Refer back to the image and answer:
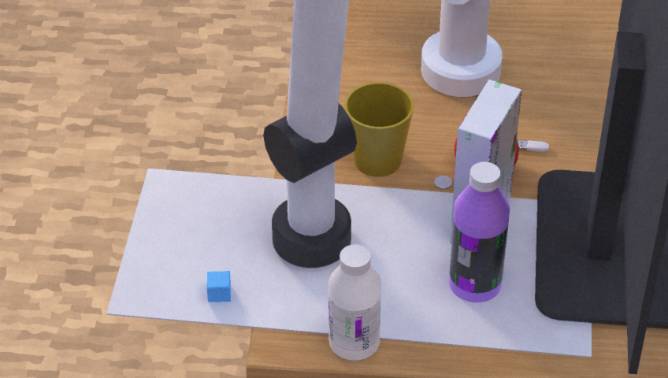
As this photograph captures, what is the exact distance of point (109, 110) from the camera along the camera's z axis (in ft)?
9.297

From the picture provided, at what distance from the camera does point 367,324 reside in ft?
5.257

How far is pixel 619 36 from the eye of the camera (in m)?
1.564

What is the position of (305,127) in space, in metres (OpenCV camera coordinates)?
(-0.029, -0.062, 1.596)

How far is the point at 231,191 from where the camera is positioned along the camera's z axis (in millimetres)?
1810

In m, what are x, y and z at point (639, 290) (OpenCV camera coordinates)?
(0.277, 0.092, 1.454)

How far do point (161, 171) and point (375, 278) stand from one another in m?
0.363

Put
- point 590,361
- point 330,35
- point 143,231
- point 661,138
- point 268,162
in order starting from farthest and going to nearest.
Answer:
point 268,162, point 143,231, point 590,361, point 330,35, point 661,138

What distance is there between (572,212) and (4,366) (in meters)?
1.034

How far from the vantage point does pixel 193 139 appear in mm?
2780

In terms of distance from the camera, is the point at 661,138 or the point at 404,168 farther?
the point at 404,168

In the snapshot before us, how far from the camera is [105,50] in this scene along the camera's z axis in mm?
2951

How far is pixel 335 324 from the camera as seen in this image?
1610 mm

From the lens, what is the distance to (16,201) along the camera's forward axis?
2674mm

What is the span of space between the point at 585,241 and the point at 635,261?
238 millimetres

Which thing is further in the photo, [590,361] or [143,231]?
[143,231]

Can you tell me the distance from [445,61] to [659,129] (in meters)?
0.557
